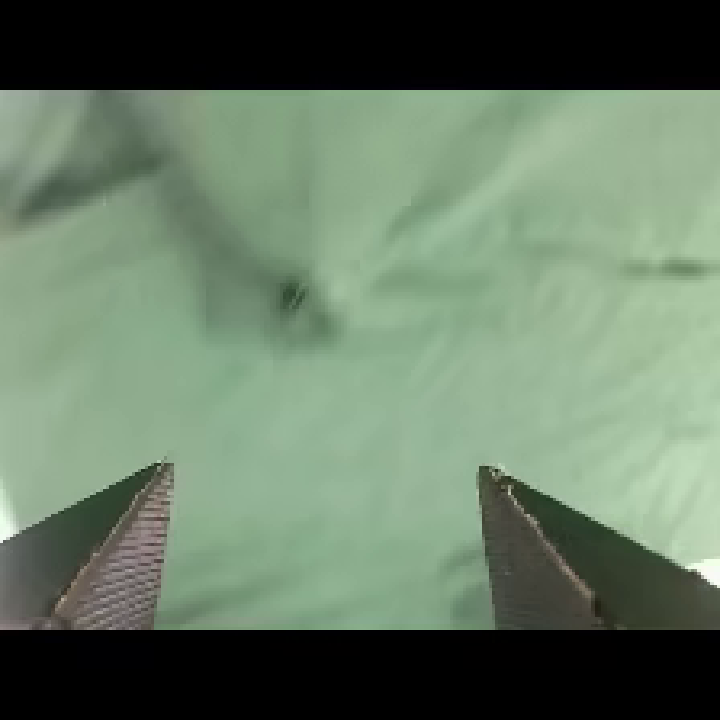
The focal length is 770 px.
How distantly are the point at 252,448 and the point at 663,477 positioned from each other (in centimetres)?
25.9

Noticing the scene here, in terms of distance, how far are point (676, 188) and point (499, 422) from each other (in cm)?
12.2

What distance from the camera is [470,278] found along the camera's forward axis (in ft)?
0.956

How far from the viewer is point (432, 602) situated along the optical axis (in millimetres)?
383

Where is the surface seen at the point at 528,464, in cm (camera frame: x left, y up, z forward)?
(-9.1, -4.4, 36.5)

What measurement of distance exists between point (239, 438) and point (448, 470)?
107 millimetres

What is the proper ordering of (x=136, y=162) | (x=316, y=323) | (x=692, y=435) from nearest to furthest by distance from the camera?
(x=136, y=162) < (x=316, y=323) < (x=692, y=435)

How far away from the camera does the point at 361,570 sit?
13.59 inches

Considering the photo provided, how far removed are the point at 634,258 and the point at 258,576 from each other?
208mm

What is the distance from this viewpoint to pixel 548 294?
316 millimetres

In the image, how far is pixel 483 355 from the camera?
0.316 m

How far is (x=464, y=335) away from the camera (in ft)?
1.001

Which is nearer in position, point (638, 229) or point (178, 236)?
point (178, 236)

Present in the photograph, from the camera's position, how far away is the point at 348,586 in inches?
13.60

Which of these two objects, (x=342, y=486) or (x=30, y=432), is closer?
(x=30, y=432)

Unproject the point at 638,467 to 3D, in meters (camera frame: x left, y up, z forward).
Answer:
(-0.161, -0.051, 0.410)

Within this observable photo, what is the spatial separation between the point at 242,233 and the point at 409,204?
6.1 cm

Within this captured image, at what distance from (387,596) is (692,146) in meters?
0.236

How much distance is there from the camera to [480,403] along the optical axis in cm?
32.8

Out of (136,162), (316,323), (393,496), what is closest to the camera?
(136,162)

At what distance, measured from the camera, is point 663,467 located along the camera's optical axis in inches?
16.63

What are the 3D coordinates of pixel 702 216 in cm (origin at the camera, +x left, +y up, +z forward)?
(-16.0, 6.8, 33.7)

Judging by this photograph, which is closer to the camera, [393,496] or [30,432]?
[30,432]
